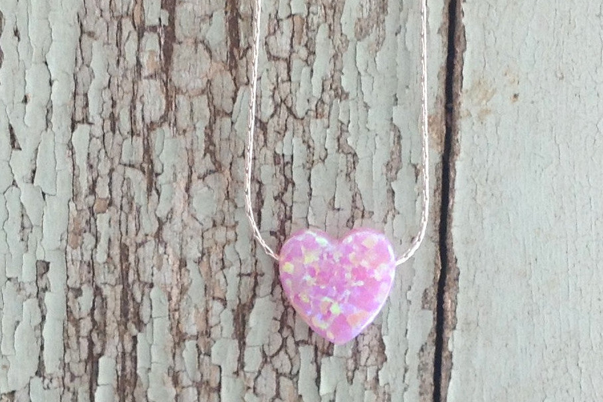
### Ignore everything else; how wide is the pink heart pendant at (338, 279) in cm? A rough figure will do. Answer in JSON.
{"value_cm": 1}

